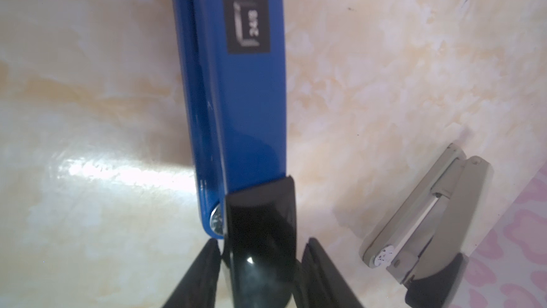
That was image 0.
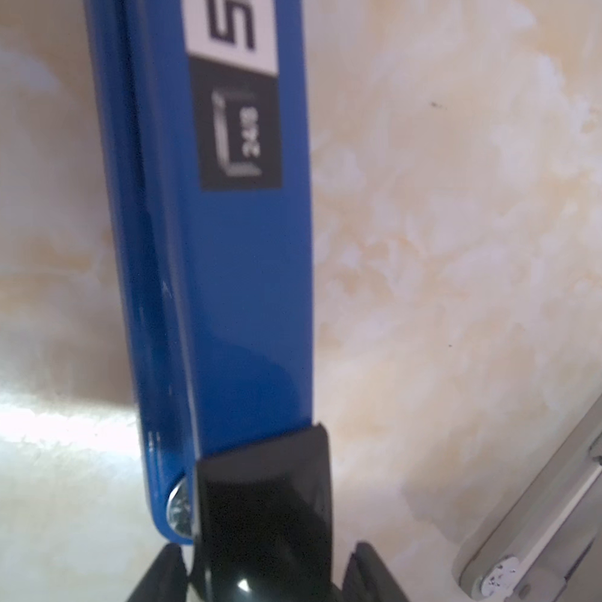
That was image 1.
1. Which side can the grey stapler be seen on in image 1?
right
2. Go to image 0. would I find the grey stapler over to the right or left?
right
